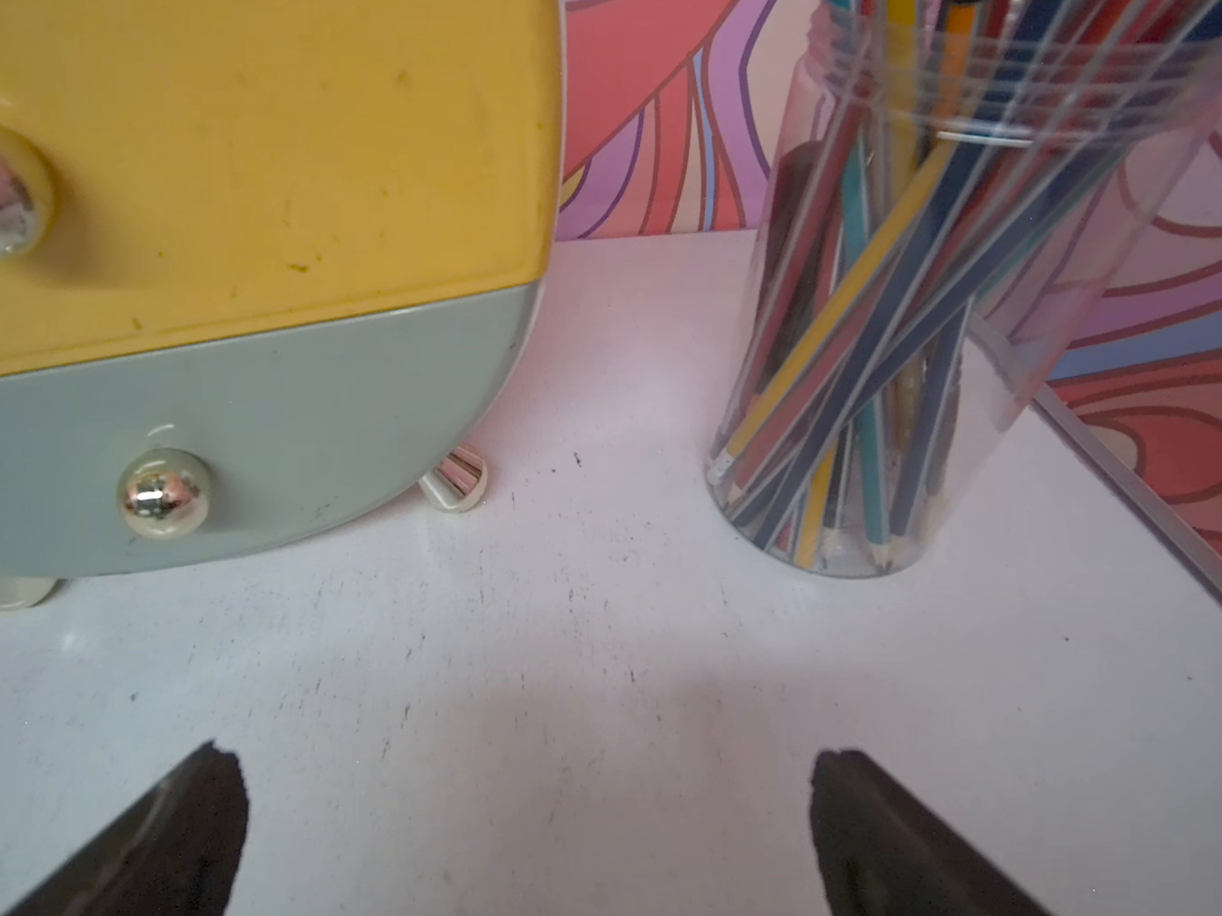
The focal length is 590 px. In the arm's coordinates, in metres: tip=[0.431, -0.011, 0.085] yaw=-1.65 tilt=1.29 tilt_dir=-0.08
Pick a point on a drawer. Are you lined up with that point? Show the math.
Drawer: pixel (180, 151)
Going straight down, the gripper lands at: (544, 907)
Error right in the image ≈ -0.071 m
Error up in the image ≈ 0.088 m
Image right, in the arm's axes = (cos(yaw), sin(yaw)) = (cos(-1.65), sin(-1.65)) = (-0.079, -0.997)
Image up, in the arm's axes = (-sin(yaw), cos(yaw)) = (0.997, -0.079)
Move = error right * image right + error up * image up = -0.071 * (-0.079, -0.997) + 0.088 * (0.997, -0.079) = (0.093, 0.064) m
Target = tip + move = (0.431, -0.011) + (0.093, 0.064) = (0.524, 0.053) m
Distance to move = sqrt(0.093^2 + 0.064^2) = 0.113 m
Lined up (within 0.02 m)? 0.113 >= 0.02, so no
